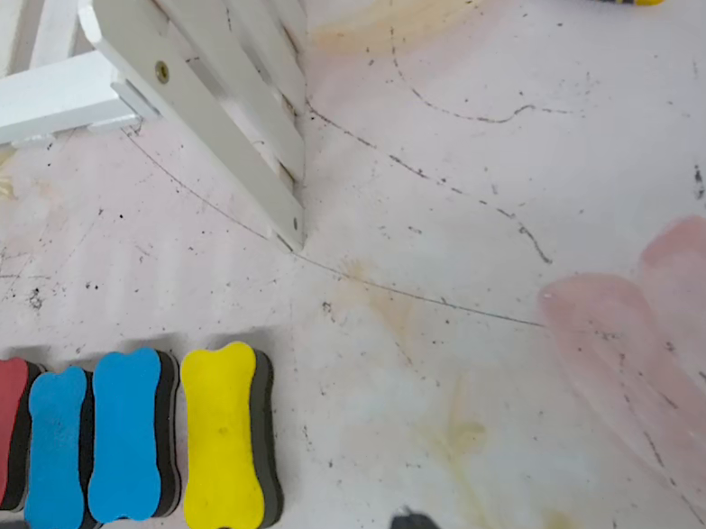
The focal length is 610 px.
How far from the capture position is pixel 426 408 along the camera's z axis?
263mm

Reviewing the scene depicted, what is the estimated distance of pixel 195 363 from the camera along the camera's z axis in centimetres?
27.1

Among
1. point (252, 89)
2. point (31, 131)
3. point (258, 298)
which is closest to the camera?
point (31, 131)

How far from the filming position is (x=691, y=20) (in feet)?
0.93

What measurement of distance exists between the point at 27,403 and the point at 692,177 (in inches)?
12.28

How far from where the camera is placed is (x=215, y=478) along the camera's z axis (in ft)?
0.83

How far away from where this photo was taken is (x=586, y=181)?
0.28 metres

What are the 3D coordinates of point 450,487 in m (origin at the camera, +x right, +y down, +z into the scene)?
(0.032, 0.077, 0.253)

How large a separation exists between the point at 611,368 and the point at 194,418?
0.16 m

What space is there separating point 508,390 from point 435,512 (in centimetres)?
5.1

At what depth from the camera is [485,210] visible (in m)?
0.28

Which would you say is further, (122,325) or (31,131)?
(122,325)

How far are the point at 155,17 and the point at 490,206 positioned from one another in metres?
0.16

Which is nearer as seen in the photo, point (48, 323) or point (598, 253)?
point (598, 253)

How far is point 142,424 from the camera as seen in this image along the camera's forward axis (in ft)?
0.88

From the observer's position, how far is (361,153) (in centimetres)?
30.4

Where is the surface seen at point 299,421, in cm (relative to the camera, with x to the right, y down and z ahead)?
(-2.6, 6.3, 27.3)

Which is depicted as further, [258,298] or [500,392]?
[258,298]

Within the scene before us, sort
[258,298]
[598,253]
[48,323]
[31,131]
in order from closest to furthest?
[31,131] < [598,253] < [258,298] < [48,323]

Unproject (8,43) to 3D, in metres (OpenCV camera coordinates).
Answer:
(-0.132, -0.079, 0.204)

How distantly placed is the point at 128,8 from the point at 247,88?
0.09m

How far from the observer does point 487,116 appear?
11.55 inches

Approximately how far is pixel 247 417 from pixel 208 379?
2.5cm
